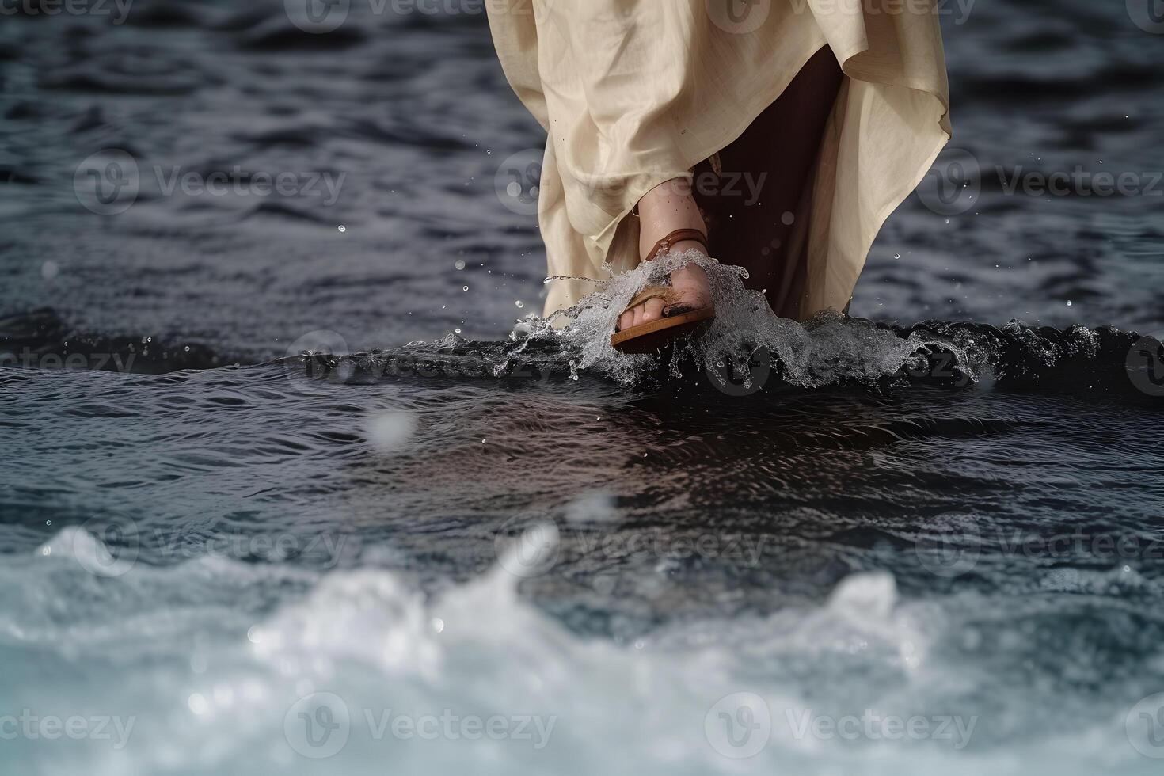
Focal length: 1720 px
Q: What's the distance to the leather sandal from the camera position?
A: About 5.4 feet
